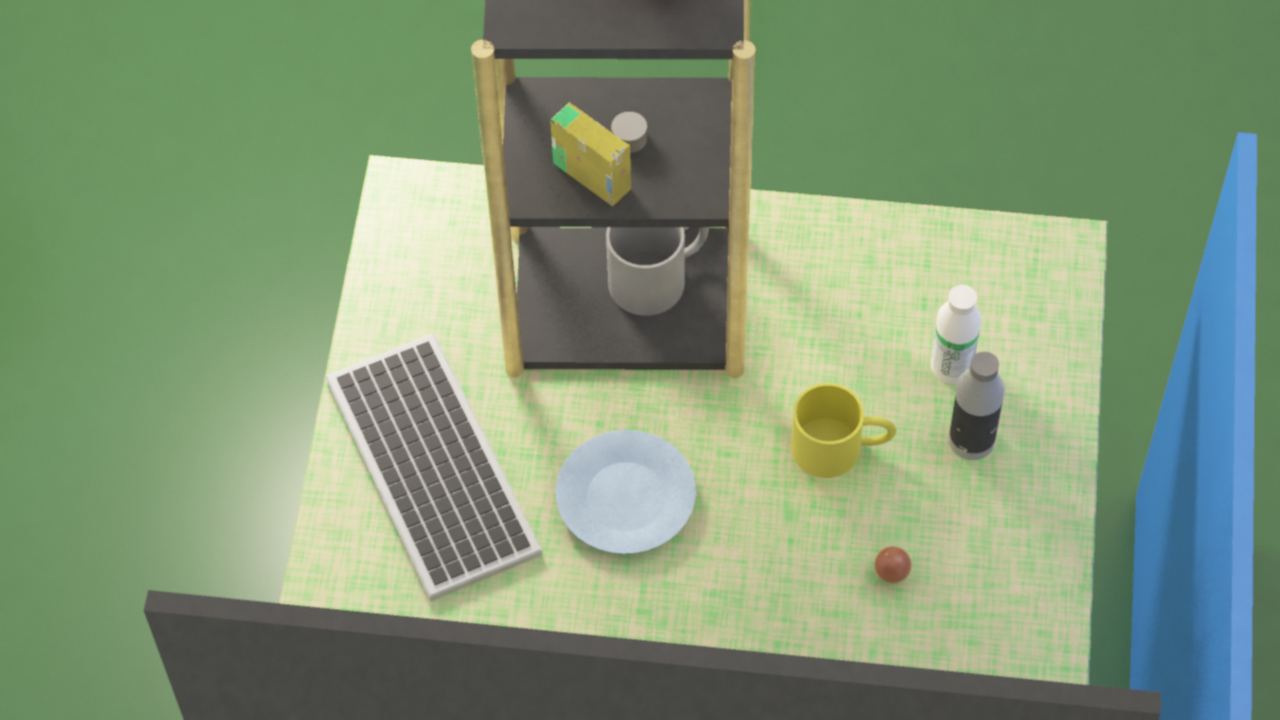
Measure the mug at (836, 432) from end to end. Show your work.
Actual span ≈ 9.3 cm
Opposite edges: (806, 389), (856, 459)
Span in pixels = √((856 − 806)² + (459 − 389)²) = 86 px
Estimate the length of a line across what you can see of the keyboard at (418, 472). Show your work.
Actual span ≈ 12.8 cm
Opposite edges: (379, 491), (486, 440)
Span in pixels = √((486 − 379)² + (491 − 440)²) = 119 px
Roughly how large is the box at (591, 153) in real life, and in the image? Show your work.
Actual span ≈ 10.0 cm
Opposite edges: (551, 125), (630, 182)
Span in pixels = √((630 − 551)² + (182 − 125)²) = 97 px
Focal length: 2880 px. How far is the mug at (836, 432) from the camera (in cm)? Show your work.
Depth = focal length × actual span ÷ span in pixels = 2880 × 9.3 ÷ 86 = 311.4 cm
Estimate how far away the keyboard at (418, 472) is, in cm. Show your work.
Depth = focal length × actual span ÷ span in pixels = 2880 × 12.8 ÷ 119 = 309.8 cm
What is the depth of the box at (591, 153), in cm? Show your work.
Depth = focal length × actual span ÷ span in pixels = 2880 × 10.0 ÷ 97 = 296.9 cm
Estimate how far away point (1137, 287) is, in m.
4.016
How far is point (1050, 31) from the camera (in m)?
4.248
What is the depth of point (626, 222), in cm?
294.6
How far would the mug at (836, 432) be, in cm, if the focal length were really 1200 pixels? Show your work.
Depth = focal length × actual span ÷ span in pixels = 1200 × 9.3 ÷ 86 = 129.8 cm
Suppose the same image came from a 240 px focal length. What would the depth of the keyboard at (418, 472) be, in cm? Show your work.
Depth = focal length × actual span ÷ span in pixels = 240 × 12.8 ÷ 119 = 25.8 cm
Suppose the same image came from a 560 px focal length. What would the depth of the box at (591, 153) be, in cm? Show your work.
Depth = focal length × actual span ÷ span in pixels = 560 × 10.0 ÷ 97 = 57.7 cm
